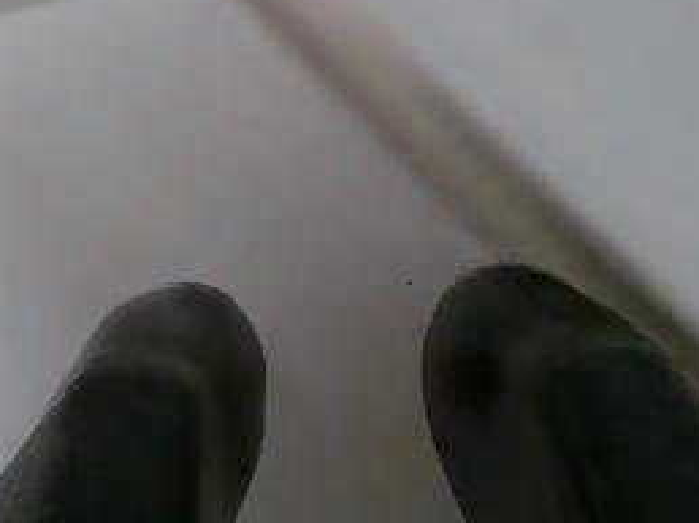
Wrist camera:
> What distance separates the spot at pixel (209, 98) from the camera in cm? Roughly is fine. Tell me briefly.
The spot at pixel (209, 98) appears at a camera distance of 13 centimeters.
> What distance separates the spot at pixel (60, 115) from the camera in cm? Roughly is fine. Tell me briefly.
The spot at pixel (60, 115) appears at a camera distance of 13 centimeters.
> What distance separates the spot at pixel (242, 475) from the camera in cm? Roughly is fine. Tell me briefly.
The spot at pixel (242, 475) appears at a camera distance of 9 centimeters.
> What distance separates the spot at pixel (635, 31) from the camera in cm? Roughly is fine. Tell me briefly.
The spot at pixel (635, 31) appears at a camera distance of 12 centimeters.
